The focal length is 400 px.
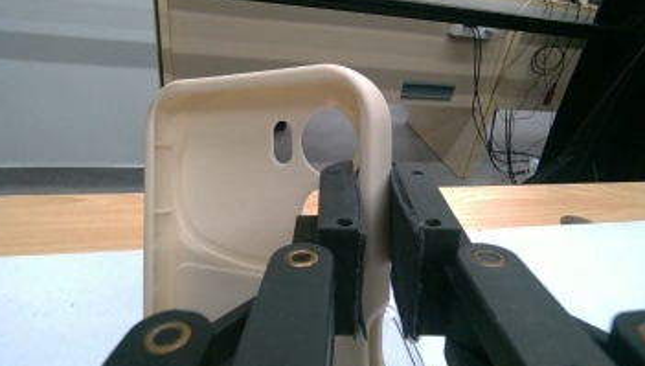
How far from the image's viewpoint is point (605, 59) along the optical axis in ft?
3.889

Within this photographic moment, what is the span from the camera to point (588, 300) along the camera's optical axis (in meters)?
0.286

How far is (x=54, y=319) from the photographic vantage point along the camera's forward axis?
225 mm

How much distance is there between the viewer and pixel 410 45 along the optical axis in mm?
1339

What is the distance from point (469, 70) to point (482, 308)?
1545 mm

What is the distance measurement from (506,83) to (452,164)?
426mm

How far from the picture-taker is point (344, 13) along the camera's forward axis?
48.46 inches

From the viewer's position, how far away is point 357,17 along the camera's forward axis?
1245mm

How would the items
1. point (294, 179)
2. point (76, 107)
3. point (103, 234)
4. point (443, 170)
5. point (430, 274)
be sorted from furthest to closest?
point (443, 170) → point (76, 107) → point (103, 234) → point (294, 179) → point (430, 274)

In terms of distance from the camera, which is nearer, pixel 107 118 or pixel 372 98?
pixel 372 98

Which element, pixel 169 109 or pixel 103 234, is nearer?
pixel 169 109

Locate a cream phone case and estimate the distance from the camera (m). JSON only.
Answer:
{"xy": [236, 192], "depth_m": 0.121}

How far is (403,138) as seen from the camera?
6.626ft

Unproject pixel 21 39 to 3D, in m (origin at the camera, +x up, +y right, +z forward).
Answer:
(0.386, -0.810, 1.073)

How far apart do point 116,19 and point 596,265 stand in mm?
1224

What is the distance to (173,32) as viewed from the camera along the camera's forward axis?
1171mm

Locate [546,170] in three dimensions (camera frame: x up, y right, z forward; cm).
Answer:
(4.7, 81.3, 141.9)

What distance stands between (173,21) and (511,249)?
114.4 centimetres
